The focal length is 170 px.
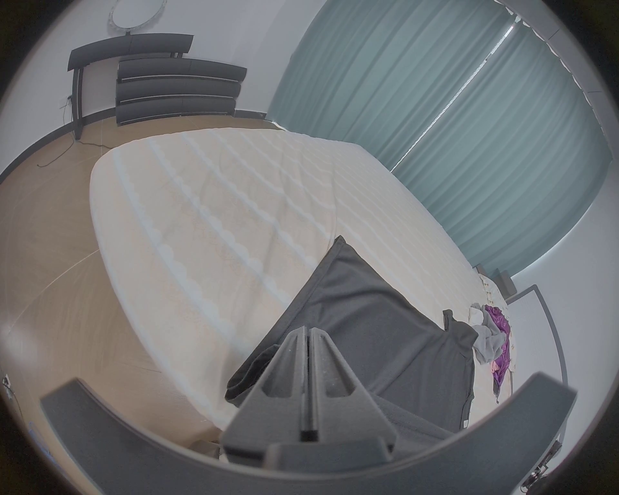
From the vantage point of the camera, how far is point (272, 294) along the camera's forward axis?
20.5 centimetres

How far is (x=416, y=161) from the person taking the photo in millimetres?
1191

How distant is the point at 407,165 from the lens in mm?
1246

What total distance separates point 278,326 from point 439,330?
0.39m

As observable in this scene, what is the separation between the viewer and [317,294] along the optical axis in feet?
0.75

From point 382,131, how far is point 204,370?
5.823 feet

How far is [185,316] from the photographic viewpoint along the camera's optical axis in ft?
0.47

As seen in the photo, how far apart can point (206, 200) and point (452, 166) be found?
1.67 metres

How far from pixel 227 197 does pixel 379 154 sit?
1.55 meters

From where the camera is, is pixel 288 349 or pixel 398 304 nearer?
pixel 288 349

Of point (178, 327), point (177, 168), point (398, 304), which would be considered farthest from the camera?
point (398, 304)

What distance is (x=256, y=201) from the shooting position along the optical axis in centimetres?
28.0

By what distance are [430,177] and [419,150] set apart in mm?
249

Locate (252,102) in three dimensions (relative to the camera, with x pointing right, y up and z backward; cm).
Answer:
(-65.3, 166.1, -147.9)

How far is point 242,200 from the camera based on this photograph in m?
0.27

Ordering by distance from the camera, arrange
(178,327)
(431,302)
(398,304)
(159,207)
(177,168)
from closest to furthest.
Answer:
(178,327), (159,207), (177,168), (398,304), (431,302)

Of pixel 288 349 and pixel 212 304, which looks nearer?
pixel 288 349

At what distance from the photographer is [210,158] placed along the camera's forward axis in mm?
283

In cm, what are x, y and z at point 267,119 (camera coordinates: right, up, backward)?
(-54.3, 165.5, -178.9)

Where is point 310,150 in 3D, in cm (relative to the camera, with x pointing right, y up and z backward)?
(0.5, 35.1, -55.2)

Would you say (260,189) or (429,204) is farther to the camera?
(429,204)

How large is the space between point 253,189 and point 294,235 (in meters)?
0.12

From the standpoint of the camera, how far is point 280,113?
1.66m
